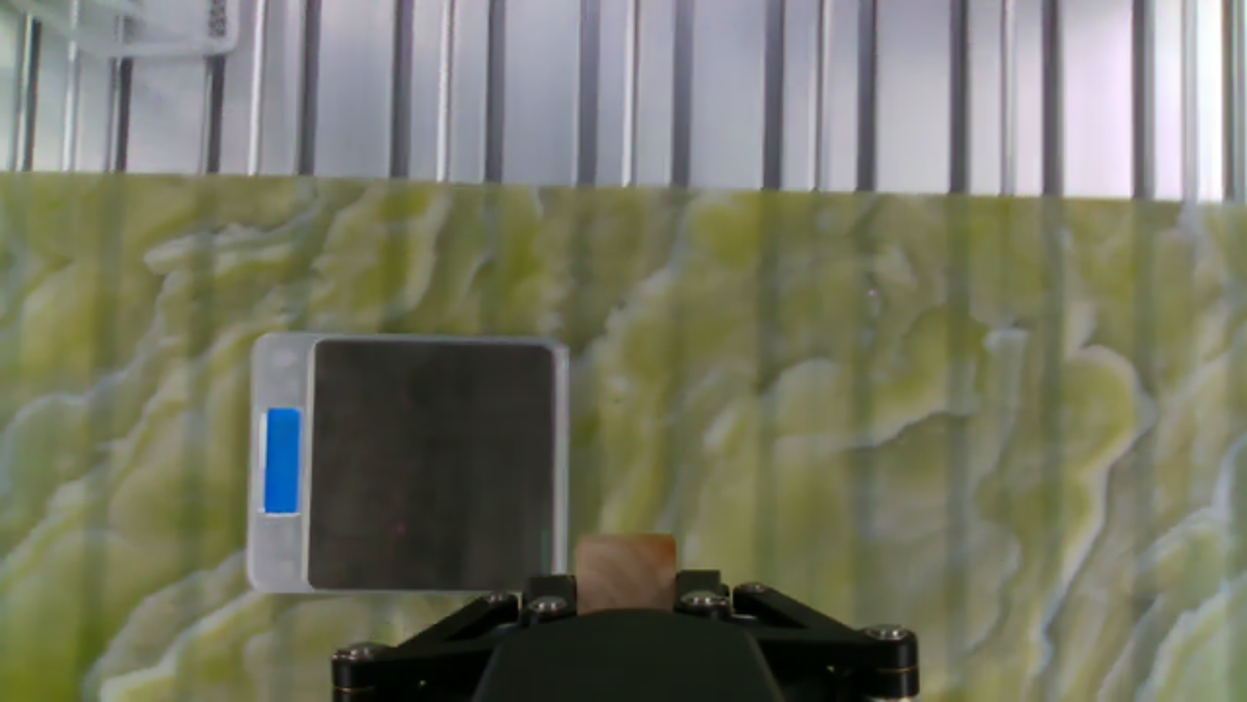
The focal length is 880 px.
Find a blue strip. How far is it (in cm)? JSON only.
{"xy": [283, 418], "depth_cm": 35.9}
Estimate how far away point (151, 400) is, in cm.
37.1
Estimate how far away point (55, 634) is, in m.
0.366
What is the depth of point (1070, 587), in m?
0.373
